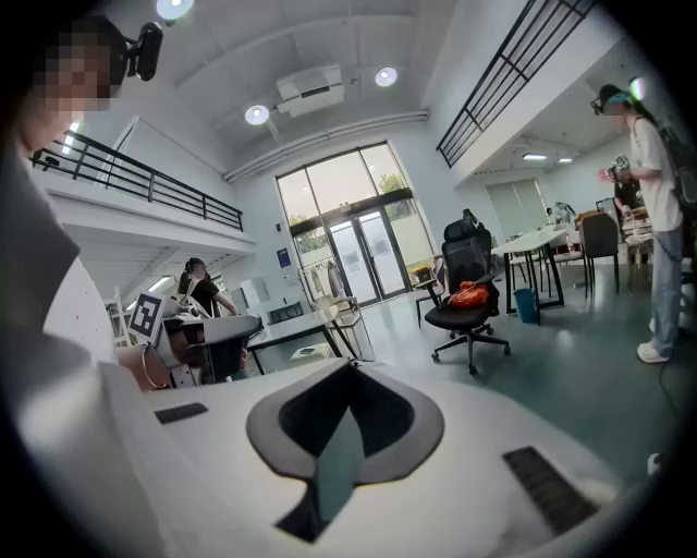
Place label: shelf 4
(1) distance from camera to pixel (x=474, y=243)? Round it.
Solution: 1.2 meters
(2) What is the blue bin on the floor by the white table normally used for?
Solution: It is normally used for holding rubbish.
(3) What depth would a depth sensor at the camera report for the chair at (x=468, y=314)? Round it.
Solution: 1.1 meters
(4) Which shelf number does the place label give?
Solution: The label gives shelf 4.
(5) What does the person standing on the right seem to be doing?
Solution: Using a headset
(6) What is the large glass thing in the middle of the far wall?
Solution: It is a set of glass double doors with windows around it.
